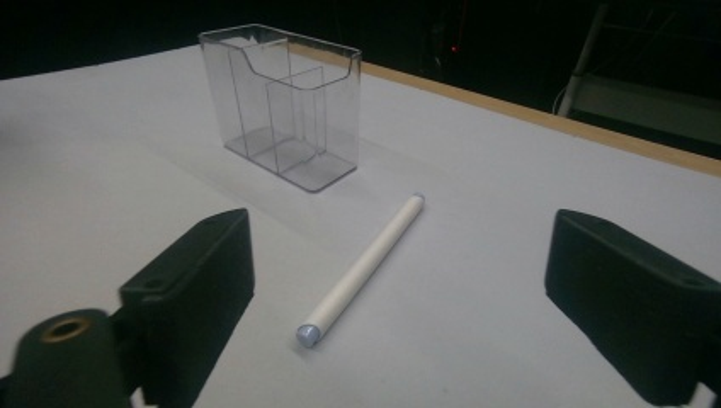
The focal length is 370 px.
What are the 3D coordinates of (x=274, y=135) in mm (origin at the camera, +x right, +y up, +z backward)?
(-67, 54, -289)

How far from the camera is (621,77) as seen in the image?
1485 mm

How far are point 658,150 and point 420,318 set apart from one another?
1.280 feet

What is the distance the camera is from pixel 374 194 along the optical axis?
11.87 inches

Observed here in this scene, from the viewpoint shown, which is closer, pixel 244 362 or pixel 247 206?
pixel 244 362

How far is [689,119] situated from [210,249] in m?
1.798

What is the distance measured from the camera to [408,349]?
0.191 m

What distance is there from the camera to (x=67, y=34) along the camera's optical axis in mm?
990

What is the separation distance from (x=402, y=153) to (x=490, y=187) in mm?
89

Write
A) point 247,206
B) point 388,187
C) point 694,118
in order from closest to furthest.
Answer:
point 247,206 → point 388,187 → point 694,118

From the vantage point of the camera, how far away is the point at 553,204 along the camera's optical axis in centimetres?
30.0

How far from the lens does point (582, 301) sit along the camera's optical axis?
83mm

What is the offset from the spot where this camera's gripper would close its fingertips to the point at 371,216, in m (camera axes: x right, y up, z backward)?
(0.000, -0.003, -0.166)

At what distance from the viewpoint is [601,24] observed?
1.406 m

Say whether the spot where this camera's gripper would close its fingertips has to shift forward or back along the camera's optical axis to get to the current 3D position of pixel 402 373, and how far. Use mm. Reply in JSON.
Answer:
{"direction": "forward", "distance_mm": 68}

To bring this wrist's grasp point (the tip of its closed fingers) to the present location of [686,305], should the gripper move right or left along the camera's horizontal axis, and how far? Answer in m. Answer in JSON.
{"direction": "right", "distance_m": 0.046}

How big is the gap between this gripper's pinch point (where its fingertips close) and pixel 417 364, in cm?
10.5

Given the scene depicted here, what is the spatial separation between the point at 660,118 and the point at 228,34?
5.481 ft

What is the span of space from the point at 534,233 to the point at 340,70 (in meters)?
0.193

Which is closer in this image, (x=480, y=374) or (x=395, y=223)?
(x=480, y=374)

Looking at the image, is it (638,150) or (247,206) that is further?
(638,150)

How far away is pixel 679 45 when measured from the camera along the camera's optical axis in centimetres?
133.5

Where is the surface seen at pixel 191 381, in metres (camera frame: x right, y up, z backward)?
(-0.031, -0.032, -0.066)

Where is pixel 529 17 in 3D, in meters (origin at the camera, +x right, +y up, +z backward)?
(0.787, 0.863, -1.703)

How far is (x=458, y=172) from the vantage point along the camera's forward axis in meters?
0.334

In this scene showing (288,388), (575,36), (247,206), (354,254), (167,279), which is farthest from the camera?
(575,36)

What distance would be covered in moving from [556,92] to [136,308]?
1960 mm
